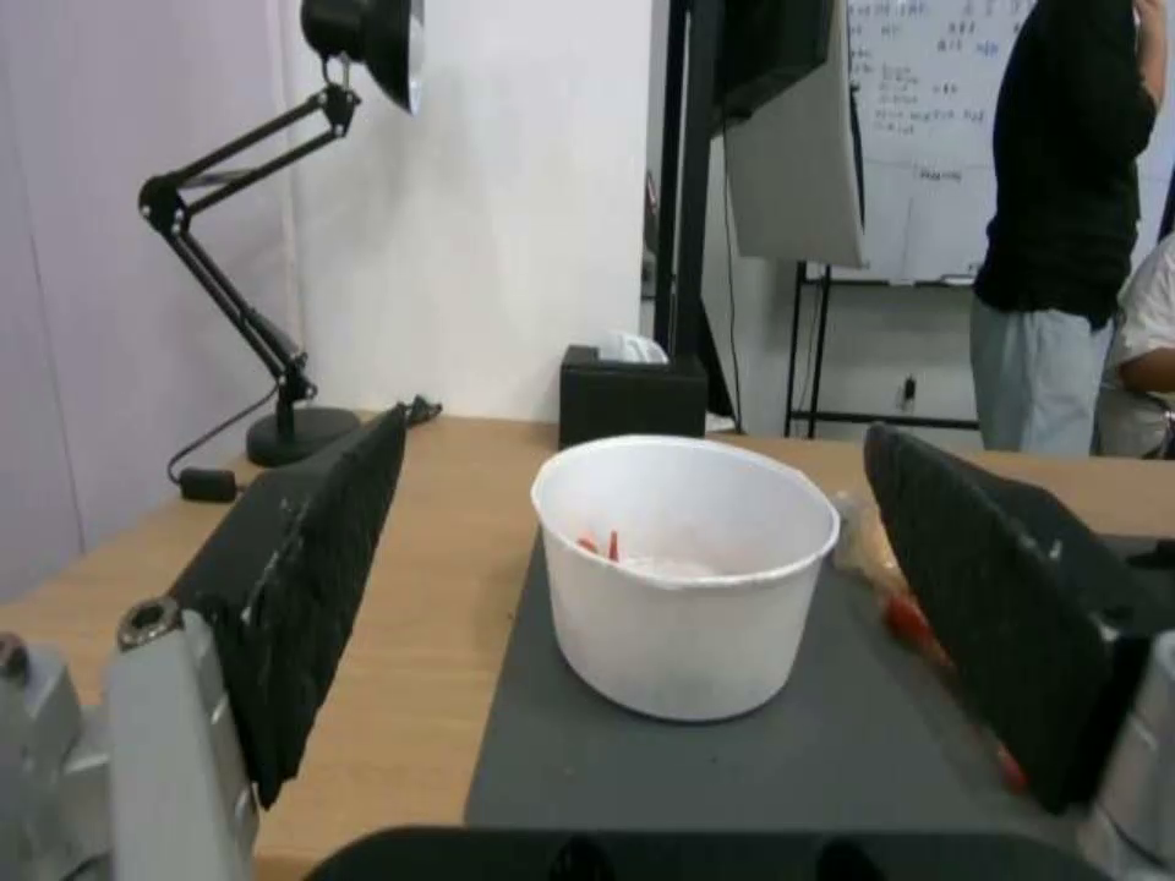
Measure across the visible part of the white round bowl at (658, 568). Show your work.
Physical size ≈ 19.0 cm
Edge pixels: (543, 528), (806, 621)
Size in the image = √((806 - 543)² + (621 - 528)²) = 279 px
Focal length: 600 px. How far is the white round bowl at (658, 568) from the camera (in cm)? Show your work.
Depth = focal length · physical size / size in the image = 600 · 19.0 / 279 = 40.9 cm
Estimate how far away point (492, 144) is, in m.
0.874
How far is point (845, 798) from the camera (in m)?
0.356
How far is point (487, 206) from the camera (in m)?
0.890
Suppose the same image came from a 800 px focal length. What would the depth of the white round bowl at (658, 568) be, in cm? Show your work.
Depth = focal length · physical size / size in the image = 800 · 19.0 / 279 = 54.5 cm
